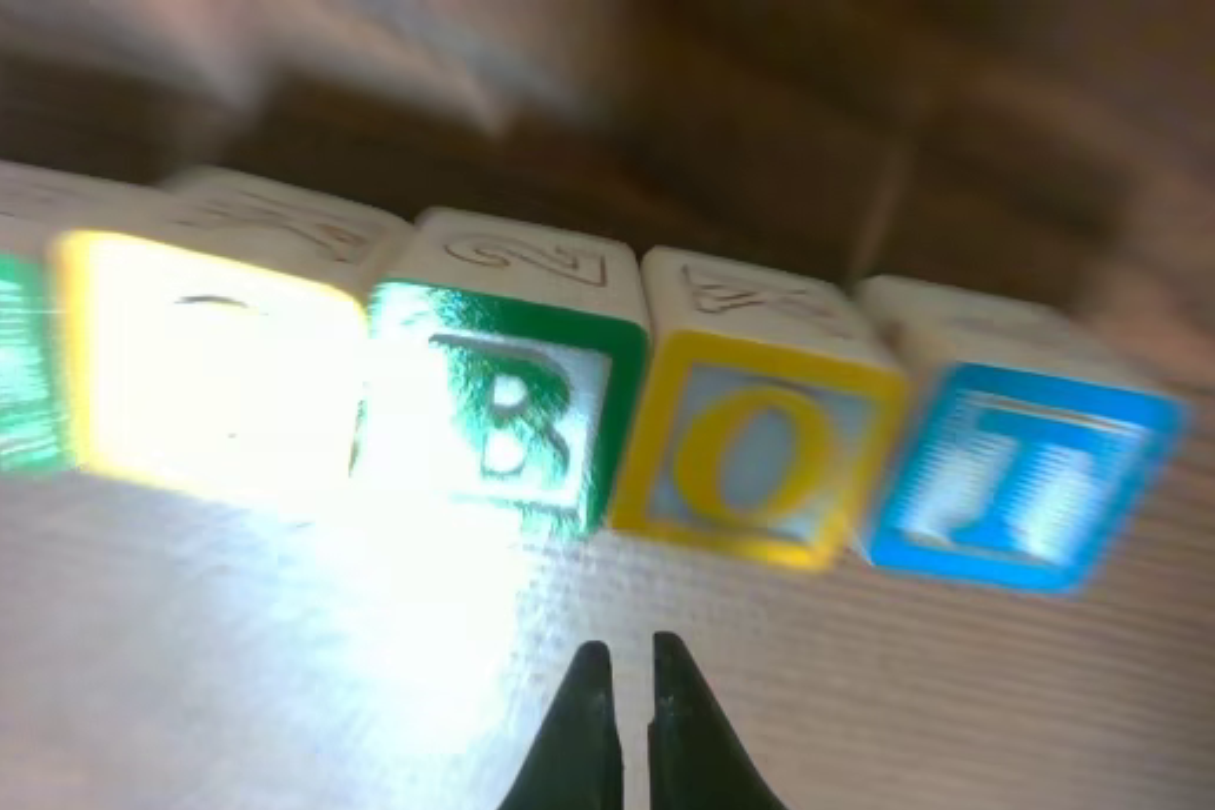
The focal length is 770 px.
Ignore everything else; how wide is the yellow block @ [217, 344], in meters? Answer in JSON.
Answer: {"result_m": 0.031}
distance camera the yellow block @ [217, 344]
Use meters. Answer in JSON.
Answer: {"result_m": 0.082}
